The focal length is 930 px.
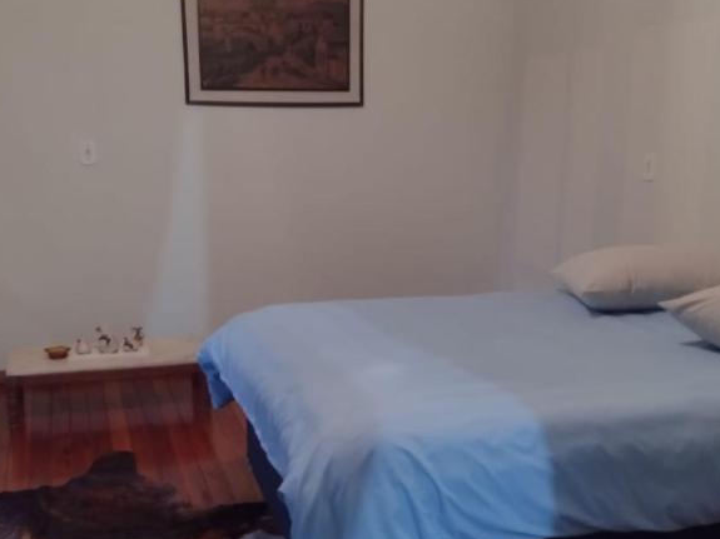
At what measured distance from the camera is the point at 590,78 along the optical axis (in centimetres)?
415

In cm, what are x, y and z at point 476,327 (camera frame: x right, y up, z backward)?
(35, -18, -280)

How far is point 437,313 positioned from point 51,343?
7.12 ft

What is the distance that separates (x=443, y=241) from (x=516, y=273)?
0.41 meters

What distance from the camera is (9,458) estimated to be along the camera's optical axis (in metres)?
3.43

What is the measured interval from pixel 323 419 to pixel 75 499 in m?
1.41

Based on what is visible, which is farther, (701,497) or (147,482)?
(147,482)

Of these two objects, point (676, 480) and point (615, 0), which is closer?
point (676, 480)

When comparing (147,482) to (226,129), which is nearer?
(147,482)

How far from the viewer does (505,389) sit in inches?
83.5

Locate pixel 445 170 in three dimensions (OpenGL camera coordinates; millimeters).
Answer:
(436, 503, -4803)

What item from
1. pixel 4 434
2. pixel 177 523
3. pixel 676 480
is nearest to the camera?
pixel 676 480

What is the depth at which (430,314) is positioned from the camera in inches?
116

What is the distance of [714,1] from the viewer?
11.1 ft

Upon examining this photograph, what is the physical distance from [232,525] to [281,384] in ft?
2.45

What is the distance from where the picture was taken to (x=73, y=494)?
3.09 m

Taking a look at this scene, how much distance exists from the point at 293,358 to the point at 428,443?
0.67m

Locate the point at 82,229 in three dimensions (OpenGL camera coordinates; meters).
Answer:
(-1.29, 0.18, -4.30)

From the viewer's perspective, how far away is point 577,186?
4242mm

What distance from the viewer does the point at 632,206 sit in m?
3.84

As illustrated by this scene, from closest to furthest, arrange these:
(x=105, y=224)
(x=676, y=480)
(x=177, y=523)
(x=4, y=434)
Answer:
(x=676, y=480)
(x=177, y=523)
(x=4, y=434)
(x=105, y=224)

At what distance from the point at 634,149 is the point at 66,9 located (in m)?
2.51

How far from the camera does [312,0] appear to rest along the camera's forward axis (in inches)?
176
